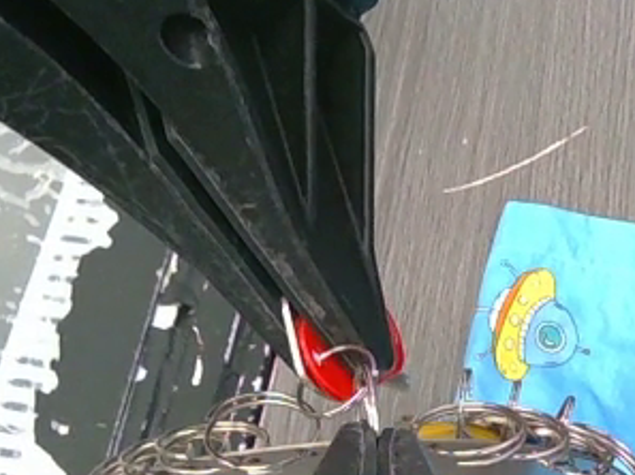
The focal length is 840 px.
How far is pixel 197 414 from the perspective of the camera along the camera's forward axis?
384mm

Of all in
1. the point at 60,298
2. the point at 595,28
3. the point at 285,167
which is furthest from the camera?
the point at 595,28

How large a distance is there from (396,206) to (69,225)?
16.5cm

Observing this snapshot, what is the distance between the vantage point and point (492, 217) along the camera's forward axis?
40.9cm

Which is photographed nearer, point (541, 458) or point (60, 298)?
point (541, 458)

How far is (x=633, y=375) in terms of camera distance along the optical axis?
0.36 meters

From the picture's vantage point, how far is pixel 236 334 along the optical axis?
0.40 meters

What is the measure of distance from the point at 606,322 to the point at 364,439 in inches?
10.39

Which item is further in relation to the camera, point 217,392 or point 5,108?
point 217,392

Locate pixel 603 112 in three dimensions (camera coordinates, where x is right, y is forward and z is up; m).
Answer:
(0.146, 0.428, 0.064)

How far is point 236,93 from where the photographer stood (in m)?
0.15

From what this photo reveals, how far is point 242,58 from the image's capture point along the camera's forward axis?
17.0cm

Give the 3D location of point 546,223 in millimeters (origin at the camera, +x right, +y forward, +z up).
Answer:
(108, 394, 7)

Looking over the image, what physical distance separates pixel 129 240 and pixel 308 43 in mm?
270

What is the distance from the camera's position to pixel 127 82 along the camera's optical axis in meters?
0.15

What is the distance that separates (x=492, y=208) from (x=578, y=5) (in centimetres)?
13.4

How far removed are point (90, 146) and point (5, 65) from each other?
1.9cm

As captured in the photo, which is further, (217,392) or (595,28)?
(595,28)

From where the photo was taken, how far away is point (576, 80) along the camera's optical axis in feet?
1.44

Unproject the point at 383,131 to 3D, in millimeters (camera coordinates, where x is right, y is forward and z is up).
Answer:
(35, 442, 54)

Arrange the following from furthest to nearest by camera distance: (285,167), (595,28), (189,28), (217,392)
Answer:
(595,28) > (217,392) > (285,167) > (189,28)

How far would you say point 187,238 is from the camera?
16.6 centimetres

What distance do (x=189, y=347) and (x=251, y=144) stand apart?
260 mm
